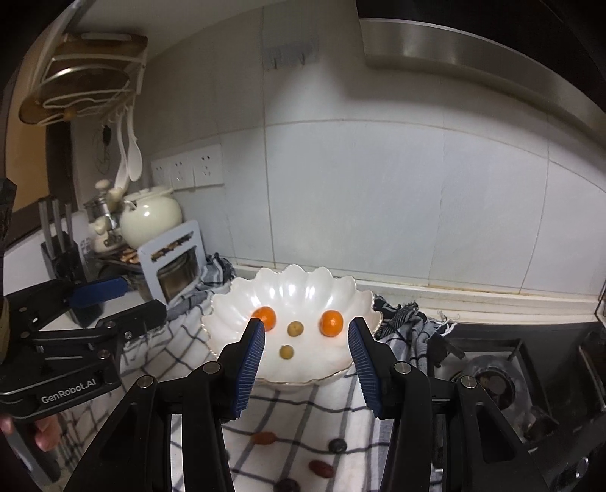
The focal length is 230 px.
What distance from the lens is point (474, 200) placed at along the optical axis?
1.112 ft

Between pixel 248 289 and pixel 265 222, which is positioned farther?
pixel 265 222

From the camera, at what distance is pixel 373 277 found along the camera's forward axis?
1.547 ft

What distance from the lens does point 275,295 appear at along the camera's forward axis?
0.462 m

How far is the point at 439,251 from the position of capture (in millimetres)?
404

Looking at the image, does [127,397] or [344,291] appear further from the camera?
[344,291]

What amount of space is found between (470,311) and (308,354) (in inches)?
14.30

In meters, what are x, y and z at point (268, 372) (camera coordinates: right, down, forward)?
(-0.056, 0.165, 0.312)

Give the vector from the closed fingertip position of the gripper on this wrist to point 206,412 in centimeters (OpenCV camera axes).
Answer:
(-2.9, 0.6, -7.9)

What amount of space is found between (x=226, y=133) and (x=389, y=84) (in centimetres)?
33.5

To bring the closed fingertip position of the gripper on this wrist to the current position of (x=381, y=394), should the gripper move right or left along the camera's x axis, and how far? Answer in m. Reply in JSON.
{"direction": "right", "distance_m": 0.022}

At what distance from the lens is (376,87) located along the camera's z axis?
307 millimetres

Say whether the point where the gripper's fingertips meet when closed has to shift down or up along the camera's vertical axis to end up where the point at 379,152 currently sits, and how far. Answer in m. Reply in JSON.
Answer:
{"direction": "up", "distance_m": 0.224}

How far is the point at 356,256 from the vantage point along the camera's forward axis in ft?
1.515

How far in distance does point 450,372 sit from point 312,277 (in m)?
0.318

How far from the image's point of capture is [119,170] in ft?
1.355

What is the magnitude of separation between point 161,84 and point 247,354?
688 mm

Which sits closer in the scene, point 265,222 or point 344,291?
point 344,291

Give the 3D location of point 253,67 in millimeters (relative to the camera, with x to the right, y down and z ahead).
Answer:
(-105, -385, 340)

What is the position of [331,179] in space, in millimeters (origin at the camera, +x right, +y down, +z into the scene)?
(45, -149, 409)

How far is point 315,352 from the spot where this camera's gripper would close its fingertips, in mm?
252

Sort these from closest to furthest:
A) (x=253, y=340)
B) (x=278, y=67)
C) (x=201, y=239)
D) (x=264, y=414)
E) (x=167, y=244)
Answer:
(x=253, y=340) < (x=264, y=414) < (x=278, y=67) < (x=167, y=244) < (x=201, y=239)

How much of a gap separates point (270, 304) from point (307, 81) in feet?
1.431

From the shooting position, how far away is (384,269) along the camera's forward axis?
45.6 cm

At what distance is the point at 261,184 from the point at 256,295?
22.3 cm

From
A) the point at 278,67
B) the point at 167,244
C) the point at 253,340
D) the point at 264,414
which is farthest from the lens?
the point at 167,244

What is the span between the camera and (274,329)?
403 mm
